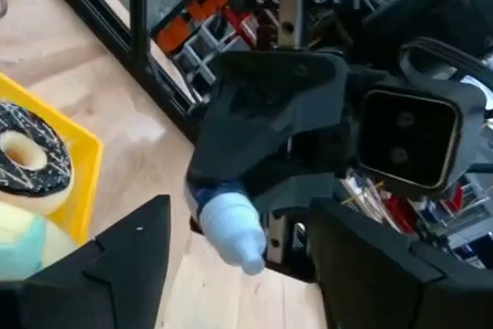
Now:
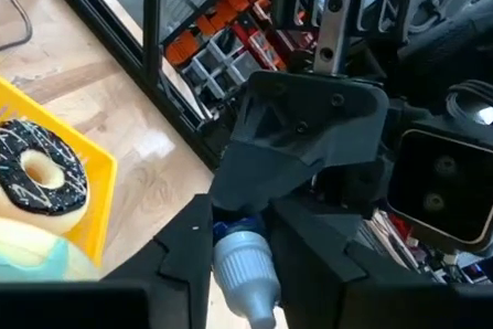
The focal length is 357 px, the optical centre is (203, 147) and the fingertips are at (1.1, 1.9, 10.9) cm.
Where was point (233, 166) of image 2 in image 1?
[210, 140]
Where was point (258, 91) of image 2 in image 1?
[229, 69]
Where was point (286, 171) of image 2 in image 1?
[258, 140]
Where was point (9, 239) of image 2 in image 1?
out of view
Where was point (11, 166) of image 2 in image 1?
out of view
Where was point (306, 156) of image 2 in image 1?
[276, 124]
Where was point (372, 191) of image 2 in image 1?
[342, 151]
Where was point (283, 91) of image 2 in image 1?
[252, 67]
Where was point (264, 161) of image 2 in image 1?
[238, 133]
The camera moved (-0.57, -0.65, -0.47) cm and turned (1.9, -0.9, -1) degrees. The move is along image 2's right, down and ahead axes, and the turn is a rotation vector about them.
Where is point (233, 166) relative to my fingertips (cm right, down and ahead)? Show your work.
Same point in image 1: (210, 140)
Lens distortion: small
With the camera's turn undone = (210, 140) rotated by (-1.9, 0.9, 1) degrees = (216, 152)
Parallax in x = 216 − 233 = -17 px
Pixels from centre = 216 − 203 = 13 px
Depth = (focal length × move right − pixels from centre × move ahead) ÷ parallax = (357 × (-0.57) − 13 × (-0.47)) ÷ (-17) = (-203.49 − (-6.11)) ÷ (-17) = -197.38 ÷ (-17) = 11.6 cm
Right of the camera = (x − centre x) × depth ÷ focal length = (233 − 203) × 11.6 ÷ 357 = 1.0 cm
Down from the camera = (y − centre y) × depth ÷ focal length = (166 − 147) × 11.6 ÷ 357 = 0.6 cm
From the fingertips = (right, down, depth) − fingertips = (1.0, 0.6, 11.6) − (1.1, 1.9, 10.9) = (-0.1, -1.3, 0.7) cm
Between the fingers? maybe
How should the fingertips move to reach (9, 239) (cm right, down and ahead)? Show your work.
Same point in image 1: out of view, so can't triangulate
Estimated depth ≈ 13.6 cm
Right of the camera = (x − centre x) × depth ÷ focal length = (9 − 203) × 13.6 ÷ 357 = -7.4 cm
Down from the camera = (y − centre y) × depth ÷ focal length = (239 − 147) × 13.6 ÷ 357 = 3.5 cm
From the fingertips = (right, down, depth) − fingertips = (-7.4, 3.5, 13.6) − (1.1, 1.9, 10.9) = (-8.5, 1.6, 2.7) cm
Between the fingers? no
